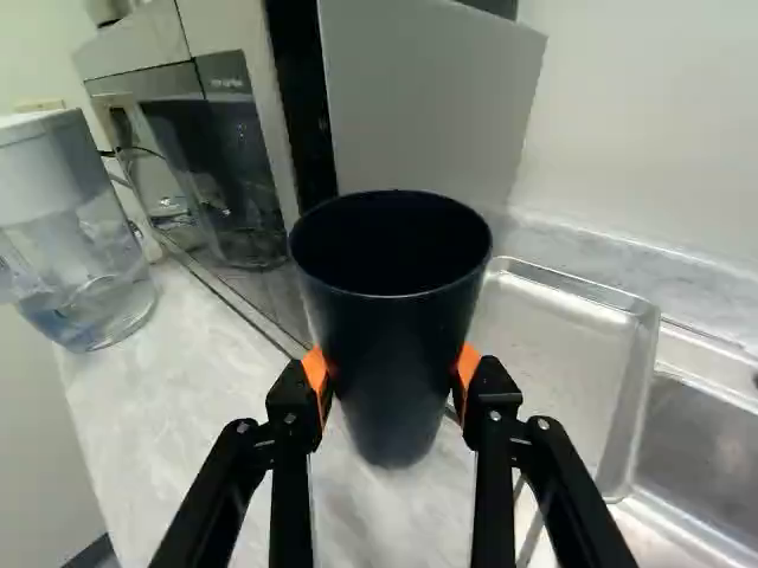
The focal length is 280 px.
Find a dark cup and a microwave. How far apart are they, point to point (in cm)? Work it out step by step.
Dark cup: pixel (391, 260), depth ≈ 16.6 cm
Microwave: pixel (245, 113), depth ≈ 15.7 cm
Offset in the image plane ≈ 11.8 cm
Depth offset = 16.6 − 15.7 = 0.9 cm
Straight-line distance = √(offset in the image plane² + depth offset²) = √(11.8² + 0.9²) = 11.8 cm
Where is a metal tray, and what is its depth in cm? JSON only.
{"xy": [575, 340], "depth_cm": 36.7}
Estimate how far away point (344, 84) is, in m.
0.151
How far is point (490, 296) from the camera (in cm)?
44.7
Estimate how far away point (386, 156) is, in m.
0.199
